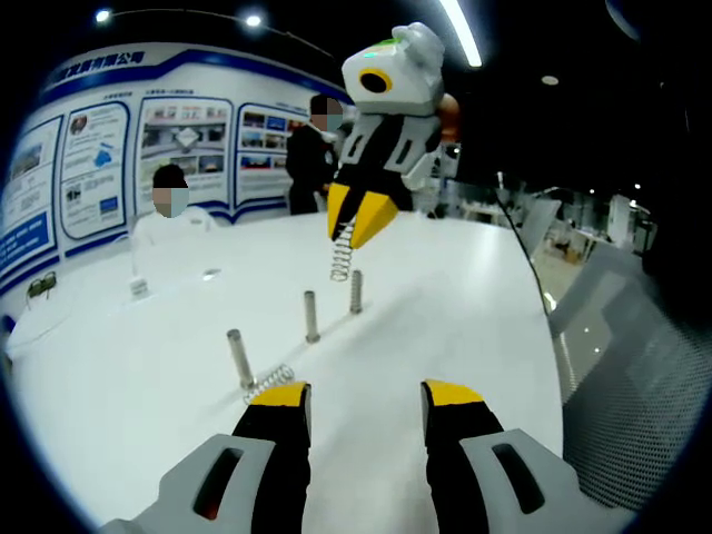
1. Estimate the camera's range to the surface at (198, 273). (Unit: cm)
41.1 centimetres
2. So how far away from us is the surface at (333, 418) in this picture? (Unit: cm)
15.6 centimetres
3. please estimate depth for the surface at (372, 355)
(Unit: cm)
23.2 centimetres
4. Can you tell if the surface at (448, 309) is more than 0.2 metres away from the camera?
yep
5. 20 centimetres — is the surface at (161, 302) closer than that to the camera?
nope
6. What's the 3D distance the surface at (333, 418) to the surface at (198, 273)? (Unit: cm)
42.4 centimetres
